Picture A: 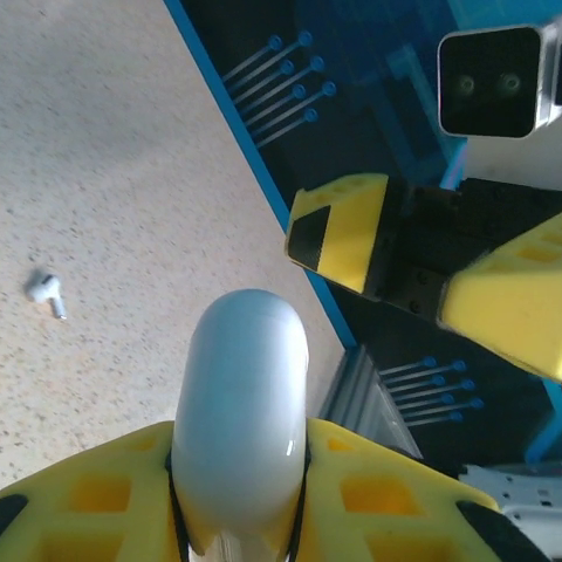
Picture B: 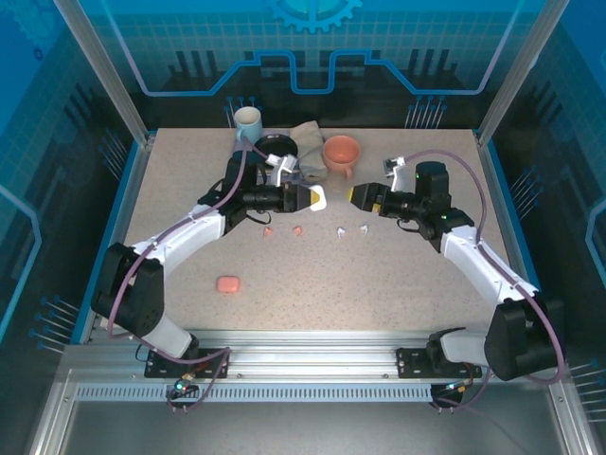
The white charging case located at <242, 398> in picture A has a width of 0.8 inches.
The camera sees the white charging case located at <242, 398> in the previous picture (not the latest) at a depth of 2.6 inches.
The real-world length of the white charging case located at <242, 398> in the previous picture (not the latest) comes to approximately 1.5 inches.
